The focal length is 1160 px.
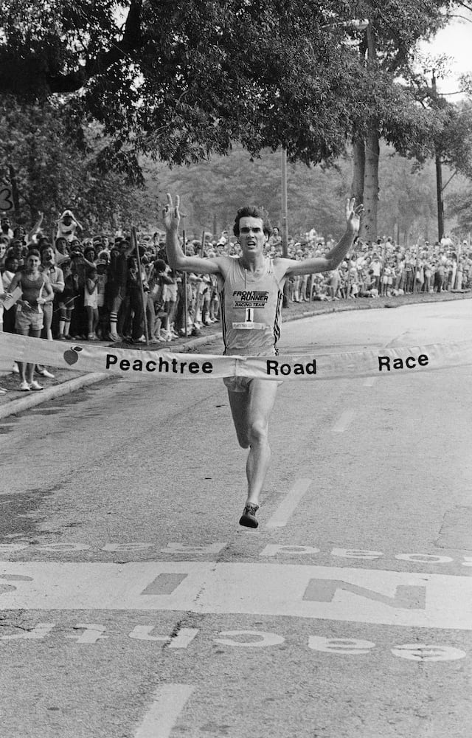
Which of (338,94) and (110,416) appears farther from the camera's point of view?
(338,94)

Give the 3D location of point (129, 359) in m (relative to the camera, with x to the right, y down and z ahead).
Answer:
(-0.73, -0.07, 7.97)

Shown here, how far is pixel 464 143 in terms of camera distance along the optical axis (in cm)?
5116

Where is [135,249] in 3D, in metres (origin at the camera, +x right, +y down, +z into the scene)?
(-1.84, -2.19, 21.16)

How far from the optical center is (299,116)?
18578 mm

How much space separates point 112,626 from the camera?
545 cm

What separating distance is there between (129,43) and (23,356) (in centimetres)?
1071

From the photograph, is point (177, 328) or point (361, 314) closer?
point (177, 328)

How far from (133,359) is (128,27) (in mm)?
10857

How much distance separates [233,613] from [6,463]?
17.1ft

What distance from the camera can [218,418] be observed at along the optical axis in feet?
42.8

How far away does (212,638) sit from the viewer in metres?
5.25

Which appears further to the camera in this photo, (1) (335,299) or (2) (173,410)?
(1) (335,299)

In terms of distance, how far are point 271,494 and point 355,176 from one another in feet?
151

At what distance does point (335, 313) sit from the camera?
115ft

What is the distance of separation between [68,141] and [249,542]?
15311 mm

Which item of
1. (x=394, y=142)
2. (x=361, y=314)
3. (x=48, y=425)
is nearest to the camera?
(x=48, y=425)

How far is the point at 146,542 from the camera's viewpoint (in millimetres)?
7172

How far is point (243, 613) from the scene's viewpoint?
5617mm

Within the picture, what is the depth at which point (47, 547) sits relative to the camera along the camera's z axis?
7.10m

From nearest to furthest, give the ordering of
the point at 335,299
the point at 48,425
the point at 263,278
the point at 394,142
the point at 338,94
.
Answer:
1. the point at 263,278
2. the point at 48,425
3. the point at 338,94
4. the point at 394,142
5. the point at 335,299

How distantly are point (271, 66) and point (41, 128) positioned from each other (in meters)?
19.6

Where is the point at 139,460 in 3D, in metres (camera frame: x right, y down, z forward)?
(-0.87, 0.81, 10.34)
